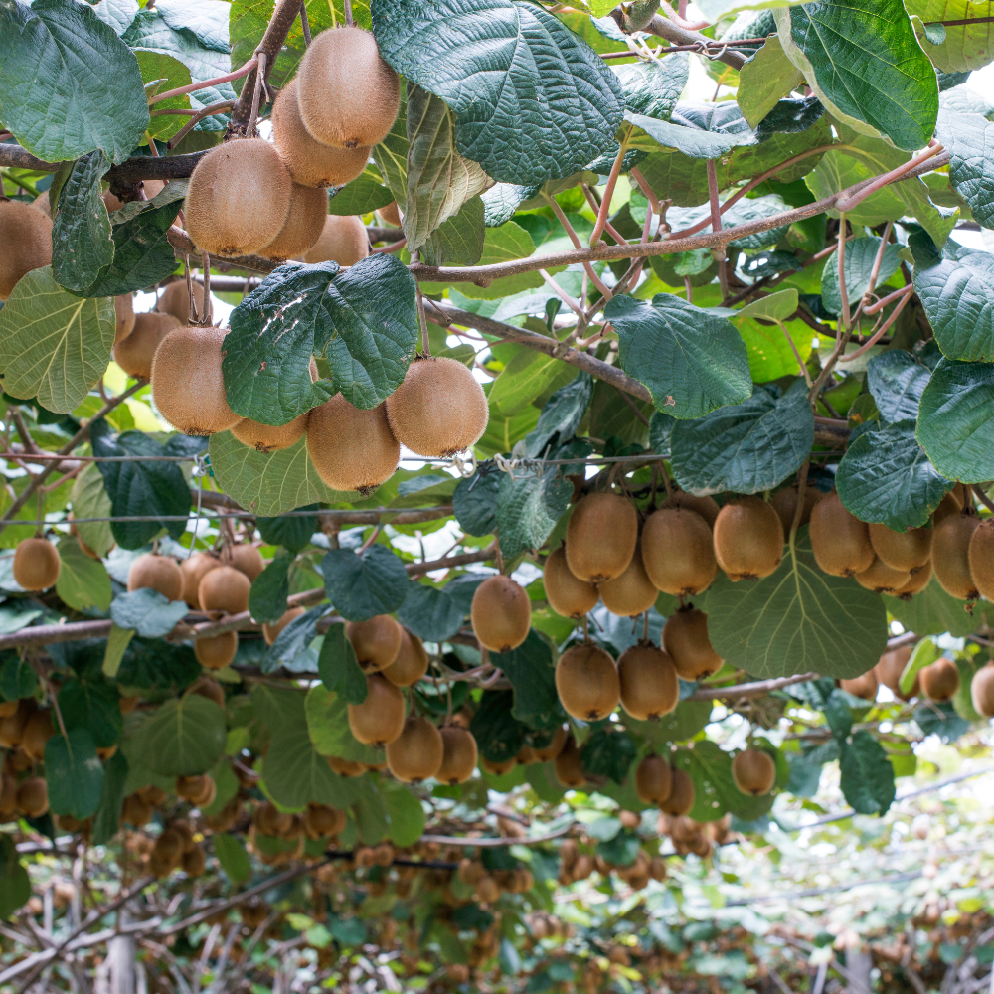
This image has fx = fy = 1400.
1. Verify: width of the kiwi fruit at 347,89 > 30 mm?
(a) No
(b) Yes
b
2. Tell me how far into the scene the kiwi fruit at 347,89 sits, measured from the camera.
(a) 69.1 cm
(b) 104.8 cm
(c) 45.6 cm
a
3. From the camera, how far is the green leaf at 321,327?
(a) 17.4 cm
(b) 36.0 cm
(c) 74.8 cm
c
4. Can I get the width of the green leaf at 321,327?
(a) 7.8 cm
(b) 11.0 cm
b
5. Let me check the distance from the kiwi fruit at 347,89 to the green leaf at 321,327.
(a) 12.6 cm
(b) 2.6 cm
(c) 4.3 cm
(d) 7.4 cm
a
